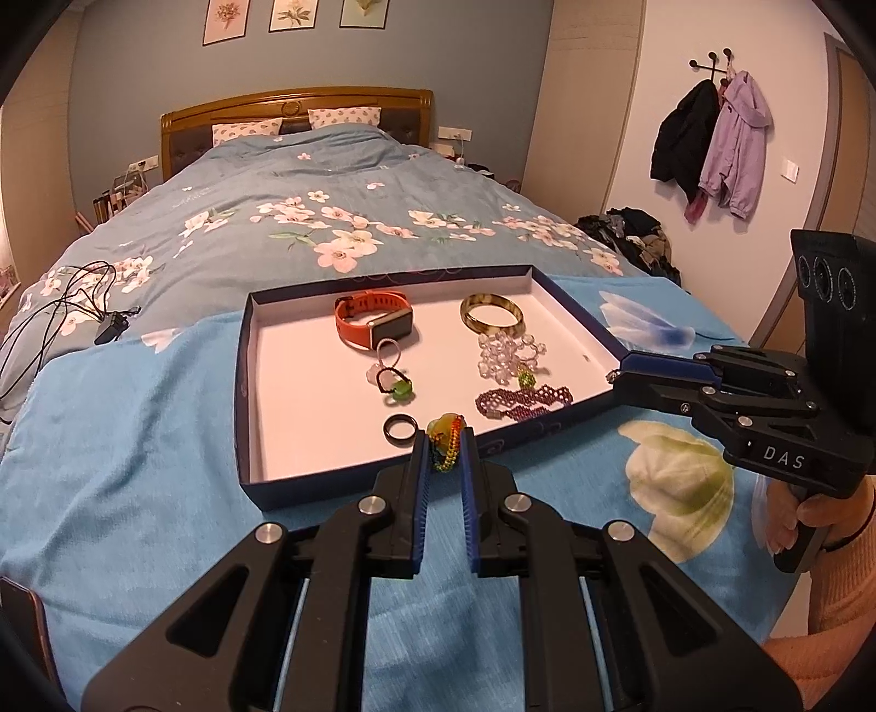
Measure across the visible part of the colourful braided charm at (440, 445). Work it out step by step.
Real size ≈ 2.3 cm
Edge pixels: (435, 469), (449, 413)
Size in pixels = sqrt((449 - 435)^2 + (469 - 413)^2) = 58 px
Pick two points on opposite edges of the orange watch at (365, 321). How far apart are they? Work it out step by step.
Real size ≈ 6.2 cm
Edge pixels: (337, 328), (411, 310)
Size in pixels = sqrt((411 - 337)^2 + (328 - 310)^2) = 76 px
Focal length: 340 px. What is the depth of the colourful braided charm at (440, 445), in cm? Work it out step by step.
Depth = focal length * real size / size in pixels = 340 * 2.3 / 58 = 13.5 cm
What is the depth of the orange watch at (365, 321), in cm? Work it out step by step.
Depth = focal length * real size / size in pixels = 340 * 6.2 / 76 = 27.7 cm
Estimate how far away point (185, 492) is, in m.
0.15
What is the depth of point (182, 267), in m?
0.43
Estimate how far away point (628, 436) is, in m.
0.23
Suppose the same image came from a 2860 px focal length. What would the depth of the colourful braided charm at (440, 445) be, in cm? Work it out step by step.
Depth = focal length * real size / size in pixels = 2860 * 2.3 / 58 = 113.4 cm
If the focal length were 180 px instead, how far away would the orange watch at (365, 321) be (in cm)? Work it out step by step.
Depth = focal length * real size / size in pixels = 180 * 6.2 / 76 = 14.7 cm
